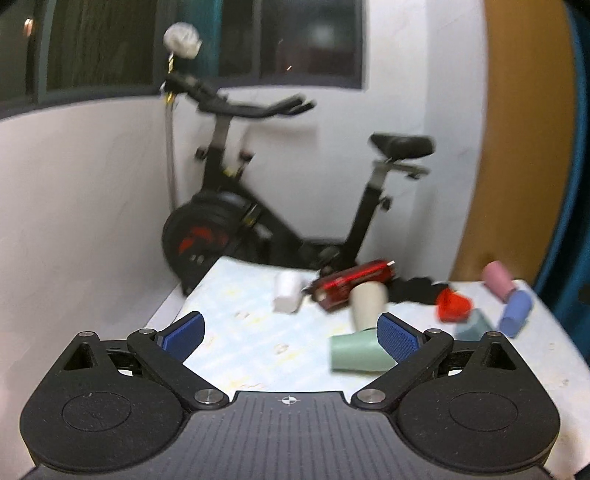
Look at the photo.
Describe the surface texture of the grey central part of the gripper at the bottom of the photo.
Fine vertical ridges
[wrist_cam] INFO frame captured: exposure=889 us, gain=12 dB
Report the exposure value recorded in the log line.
889 us
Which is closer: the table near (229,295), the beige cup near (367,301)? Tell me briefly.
It's the beige cup.
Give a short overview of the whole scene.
A black gripper with blue pads on its fingers faces a light-coloured tabletop holding several cups in different colours, a shiny red item and a small black item. An exercise bike stands behind the table near a pale wall with dark windows. A tan panel and a blue-green hanging are on the right.
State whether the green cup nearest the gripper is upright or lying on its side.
Lying on its side
